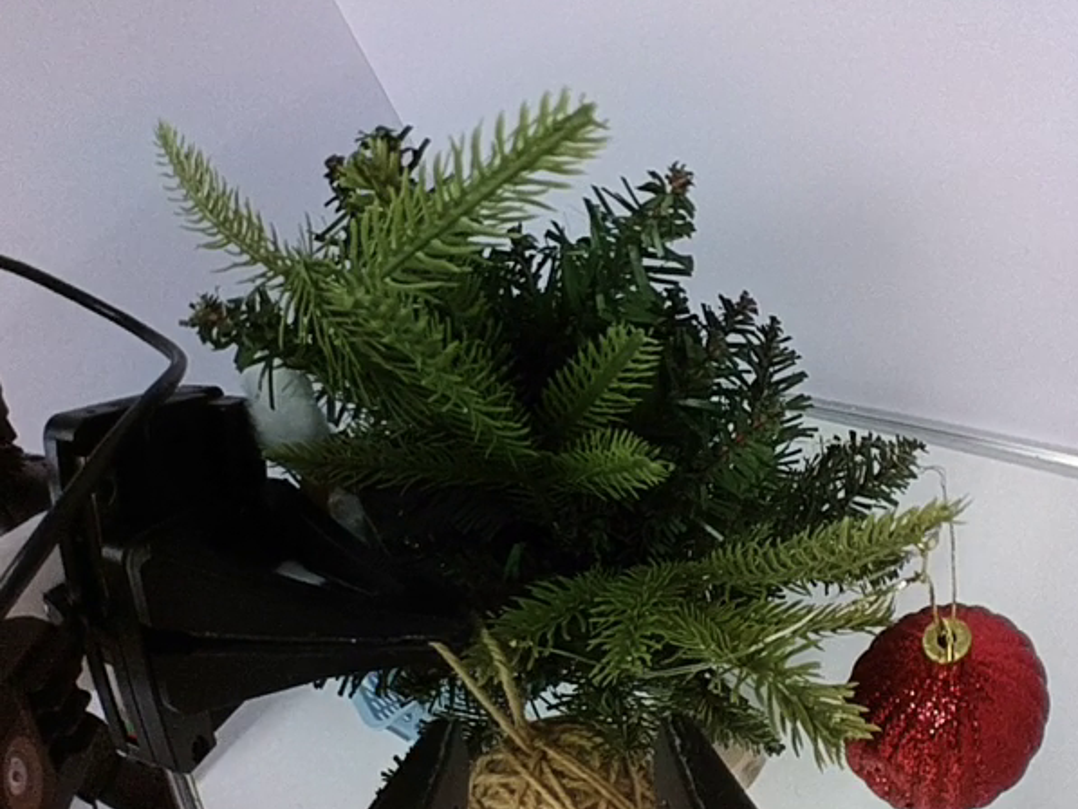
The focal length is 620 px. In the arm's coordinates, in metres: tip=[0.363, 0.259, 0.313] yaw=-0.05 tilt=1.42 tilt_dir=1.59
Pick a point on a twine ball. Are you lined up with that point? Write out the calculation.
Twine ball: at (560, 799)
Spot straight below the gripper: below the image
Error right in the image ≈ -0.019 m
Error up in the image ≈ 0.009 m
Image right, in the arm's axes = (cos(yaw), sin(yaw)) = (cos(-0.05), sin(-0.05)) = (0.999, -0.050)
Image up, in the arm's axes = (-sin(yaw), cos(yaw)) = (0.050, 0.999)
Move = error right × image right + error up × image up = -0.019 × (0.999, -0.050) + 0.009 × (0.050, 0.999) = (-0.019, 0.010) m
New position = tip + move = (0.363, 0.259) + (-0.019, 0.010) = (0.344, 0.269) m
Length of the move = √((-0.019)² + 0.010²) = 0.021 m
Lined up (within 0.02 m)? 0.021 ≥ 0.02, so no
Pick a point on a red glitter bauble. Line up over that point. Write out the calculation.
Red glitter bauble: at (948, 685)
Spot straight below the gripper: below the image
Error right in the image ≈ 0.076 m
Error up in the image ≈ 0.016 m
Image right, in the arm's axes = (cos(yaw), sin(yaw)) = (cos(-0.05), sin(-0.05)) = (0.999, -0.050)
Image up, in the arm's axes = (-sin(yaw), cos(yaw)) = (0.050, 0.999)
Move = error right × image right + error up × image up = 0.076 × (0.999, -0.050) + 0.016 × (0.050, 0.999) = (0.077, 0.012) m
New position = tip + move = (0.363, 0.259) + (0.077, 0.012) = (0.440, 0.271) m
Length of the move = √(0.077² + 0.012²) = 0.078 m
Lined up already (within 0.02 m)? 0.078 ≥ 0.02, so no
